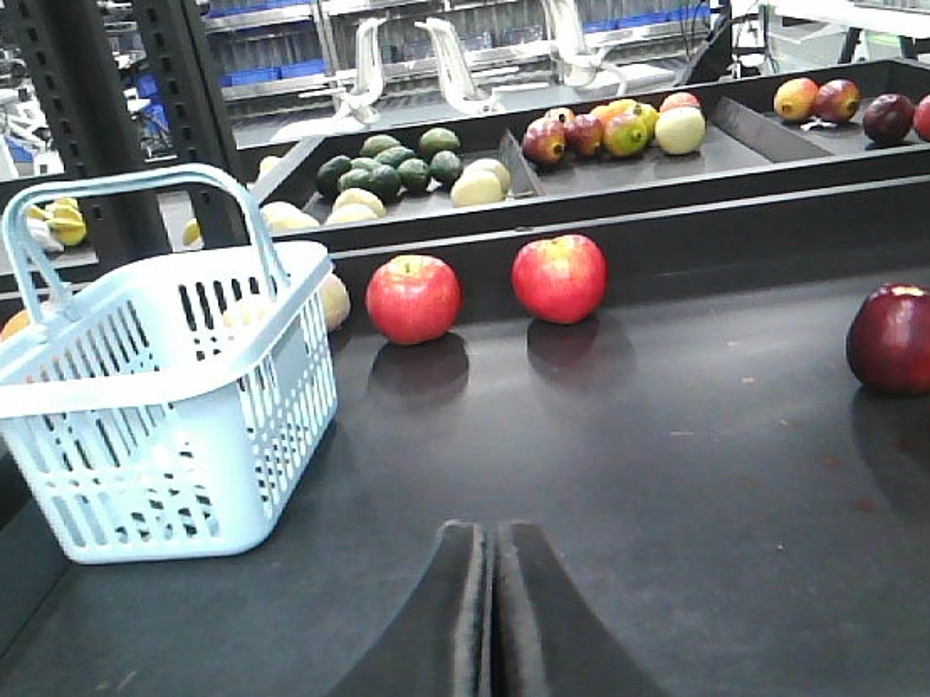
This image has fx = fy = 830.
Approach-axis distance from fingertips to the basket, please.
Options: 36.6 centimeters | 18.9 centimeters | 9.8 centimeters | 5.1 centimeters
36.6 centimeters

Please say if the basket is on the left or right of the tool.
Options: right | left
left

